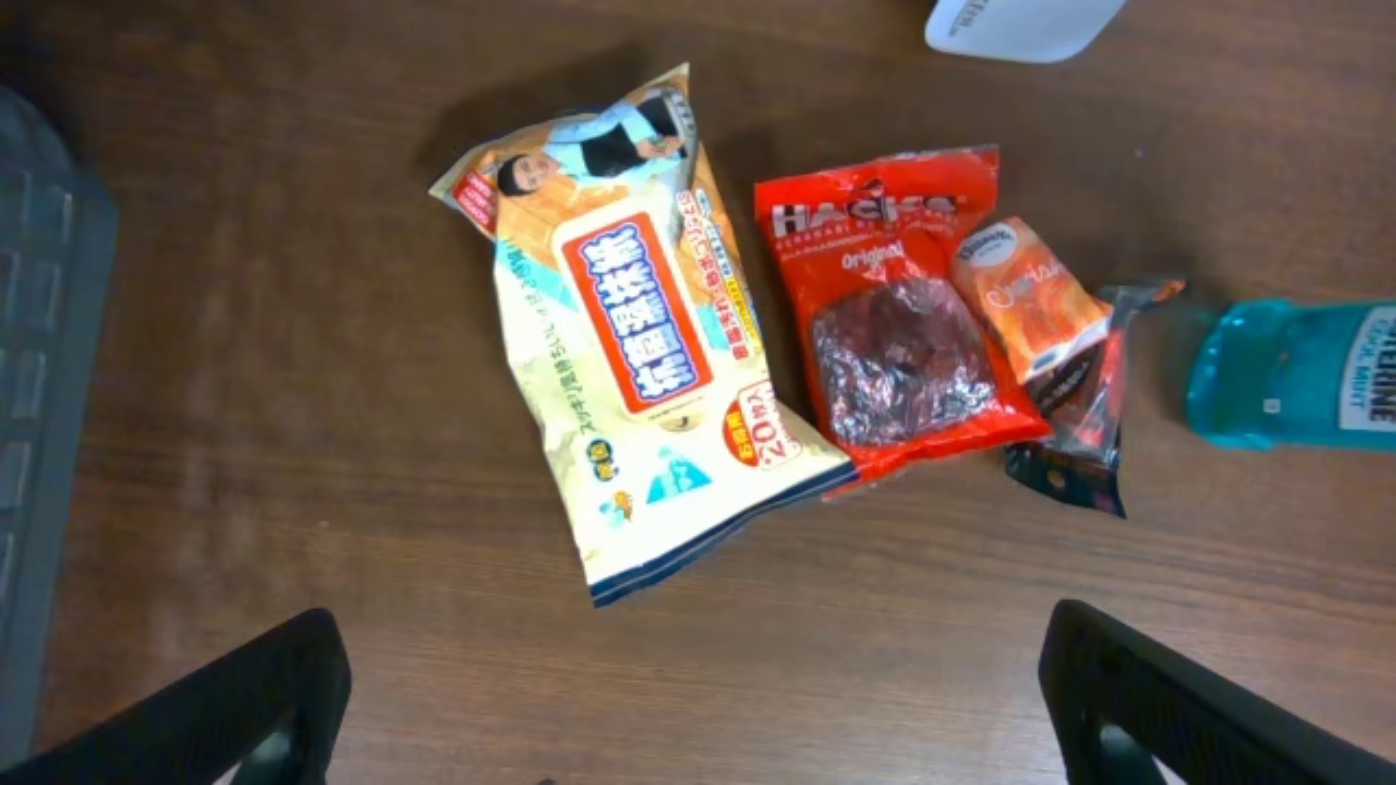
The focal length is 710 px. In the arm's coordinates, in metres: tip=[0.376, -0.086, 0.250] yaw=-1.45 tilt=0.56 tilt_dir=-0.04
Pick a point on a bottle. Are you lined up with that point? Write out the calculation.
Bottle: at (1292, 384)
Going straight down, the gripper lands at: (646, 513)
Gap right in the image ≈ 0.280 m
Gap up in the image ≈ 0.059 m
Image right, in the arm's axes = (cos(yaw), sin(yaw)) = (cos(-1.45), sin(-1.45)) = (0.121, -0.993)
Image up, in the arm's axes = (-sin(yaw), cos(yaw)) = (0.993, 0.121)
Move = gap right * image right + gap up * image up = 0.280 * (0.121, -0.993) + 0.059 * (0.993, 0.121) = (0.092, -0.271) m
Target = tip + move = (0.376, -0.086) + (0.092, -0.271) = (0.468, -0.357) m
Length of the move = sqrt(0.092^2 + (-0.271)^2) = 0.286 m
Lined up (within 0.02 m)? 0.286 >= 0.02, so no
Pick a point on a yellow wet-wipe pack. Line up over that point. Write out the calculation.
Yellow wet-wipe pack: at (681, 450)
Going straight down, the gripper lands at: (646, 513)
Gap right in the image ≈ 0.016 m
Gap up in the image ≈ 0.029 m
Image right, in the arm's axes = (cos(yaw), sin(yaw)) = (cos(-1.45), sin(-1.45)) = (0.121, -0.993)
Image up, in the arm's axes = (-sin(yaw), cos(yaw)) = (0.993, 0.121)
Move = gap right * image right + gap up * image up = 0.016 * (0.121, -0.993) + 0.029 * (0.993, 0.121) = (0.031, -0.012) m
Target = tip + move = (0.376, -0.086) + (0.031, -0.012) = (0.407, -0.098) m
Length of the move = sqrt(0.031^2 + (-0.012)^2) = 0.033 m
Already lined up (within 0.02 m)? 0.033 >= 0.02, so no
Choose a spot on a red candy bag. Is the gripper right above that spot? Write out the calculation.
Red candy bag: at (919, 393)
Going straight down, the gripper lands at: (646, 513)
Gap right in the image ≈ 0.124 m
Gap up in the image ≈ 0.056 m
Image right, in the arm's axes = (cos(yaw), sin(yaw)) = (cos(-1.45), sin(-1.45)) = (0.121, -0.993)
Image up, in the arm's axes = (-sin(yaw), cos(yaw)) = (0.993, 0.121)
Move = gap right * image right + gap up * image up = 0.124 * (0.121, -0.993) + 0.056 * (0.993, 0.121) = (0.071, -0.116) m
Target = tip + move = (0.376, -0.086) + (0.071, -0.116) = (0.447, -0.202) m
Length of the move = sqrt(0.071^2 + (-0.116)^2) = 0.136 m
Lined up (within 0.02 m)? 0.136 >= 0.02, so no
